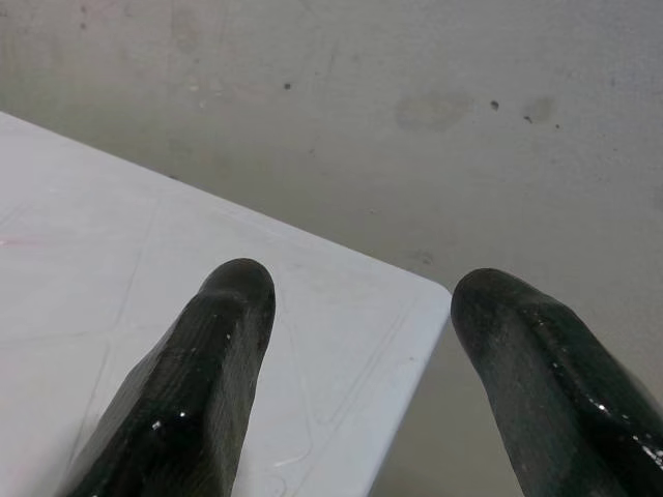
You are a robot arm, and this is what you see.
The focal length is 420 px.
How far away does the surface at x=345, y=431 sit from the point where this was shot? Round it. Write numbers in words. Twenty-four centimetres
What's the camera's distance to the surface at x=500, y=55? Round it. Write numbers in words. Forty-one centimetres
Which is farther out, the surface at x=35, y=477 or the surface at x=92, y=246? The surface at x=92, y=246
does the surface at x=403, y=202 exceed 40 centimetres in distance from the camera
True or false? True
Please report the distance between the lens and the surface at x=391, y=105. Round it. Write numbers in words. Forty-seven centimetres
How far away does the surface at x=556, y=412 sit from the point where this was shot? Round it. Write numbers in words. Six centimetres
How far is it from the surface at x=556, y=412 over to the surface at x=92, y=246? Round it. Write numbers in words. Thirty-eight centimetres
